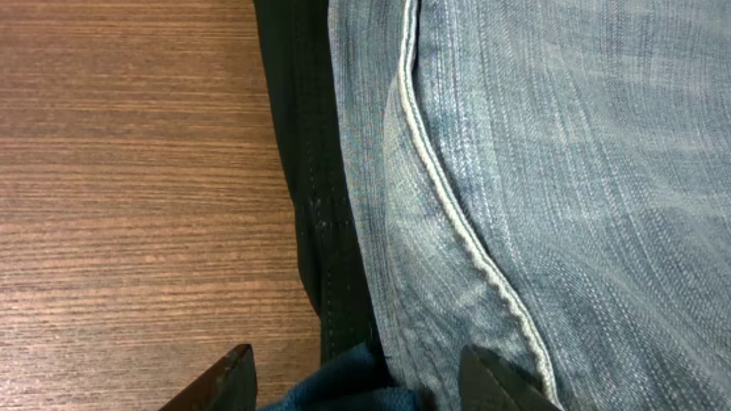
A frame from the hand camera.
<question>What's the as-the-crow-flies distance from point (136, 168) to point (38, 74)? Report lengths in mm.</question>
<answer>Around 70 millimetres.</answer>
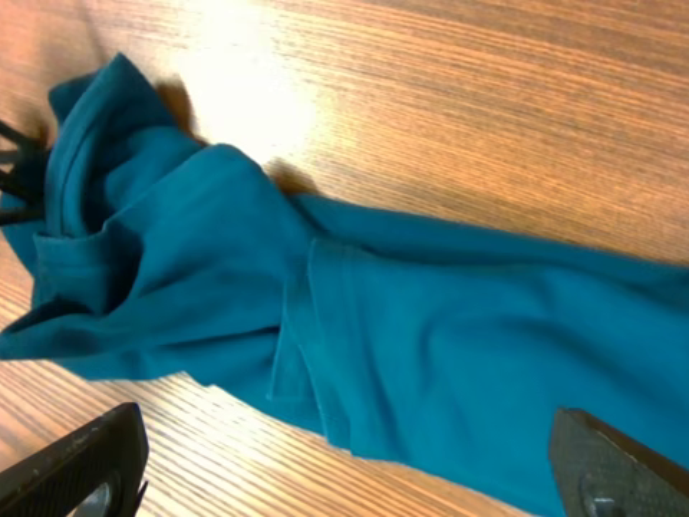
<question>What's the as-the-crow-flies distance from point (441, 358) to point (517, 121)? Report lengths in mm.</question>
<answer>Around 137 millimetres.</answer>
